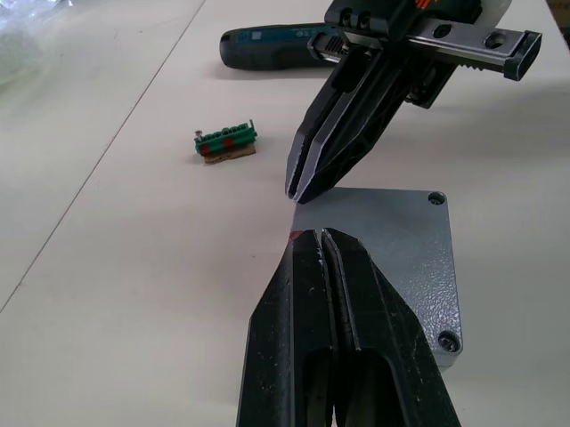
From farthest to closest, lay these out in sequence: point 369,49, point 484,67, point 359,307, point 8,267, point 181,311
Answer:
point 8,267, point 181,311, point 369,49, point 484,67, point 359,307

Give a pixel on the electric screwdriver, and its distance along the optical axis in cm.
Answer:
(276, 48), 31.6 cm

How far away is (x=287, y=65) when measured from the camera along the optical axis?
330 mm

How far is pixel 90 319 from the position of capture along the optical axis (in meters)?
0.213

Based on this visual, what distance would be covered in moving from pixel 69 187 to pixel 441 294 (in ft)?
0.944

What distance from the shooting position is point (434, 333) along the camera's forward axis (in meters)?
0.123

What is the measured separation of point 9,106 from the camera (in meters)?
0.363

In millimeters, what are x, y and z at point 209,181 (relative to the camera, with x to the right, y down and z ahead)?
(-59, -25, 269)

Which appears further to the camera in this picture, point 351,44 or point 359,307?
point 351,44

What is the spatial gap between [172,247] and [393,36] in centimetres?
18.2

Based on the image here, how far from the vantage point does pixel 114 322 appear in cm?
21.0

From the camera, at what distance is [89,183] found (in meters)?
0.283

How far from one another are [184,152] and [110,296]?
129mm

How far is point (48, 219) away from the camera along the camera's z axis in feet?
0.873

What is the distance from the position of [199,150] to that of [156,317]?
131 millimetres

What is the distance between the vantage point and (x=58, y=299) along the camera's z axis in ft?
0.736

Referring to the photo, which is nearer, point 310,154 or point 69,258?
point 310,154

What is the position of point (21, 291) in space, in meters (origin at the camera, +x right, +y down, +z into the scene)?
(-0.179, 0.052, 0.232)
